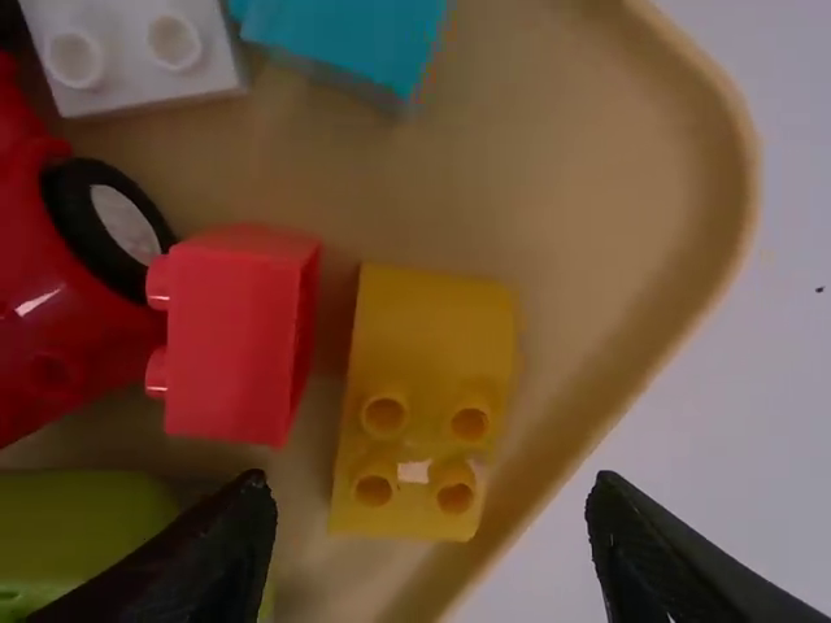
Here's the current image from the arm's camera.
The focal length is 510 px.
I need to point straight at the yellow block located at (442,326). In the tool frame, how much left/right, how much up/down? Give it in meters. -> right 0.002 m, up 0.029 m
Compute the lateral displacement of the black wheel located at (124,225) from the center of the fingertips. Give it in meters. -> left 0.052 m
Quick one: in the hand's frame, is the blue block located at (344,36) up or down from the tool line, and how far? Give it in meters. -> up 0.077 m
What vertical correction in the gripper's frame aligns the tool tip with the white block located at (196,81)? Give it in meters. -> up 0.071 m
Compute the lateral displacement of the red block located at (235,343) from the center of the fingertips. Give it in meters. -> left 0.031 m
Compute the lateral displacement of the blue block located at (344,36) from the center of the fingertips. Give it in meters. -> left 0.013 m
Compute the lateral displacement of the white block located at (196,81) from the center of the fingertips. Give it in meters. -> left 0.041 m
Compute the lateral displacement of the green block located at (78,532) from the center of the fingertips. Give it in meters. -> left 0.057 m
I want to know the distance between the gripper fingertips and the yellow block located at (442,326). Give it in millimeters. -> about 33 mm
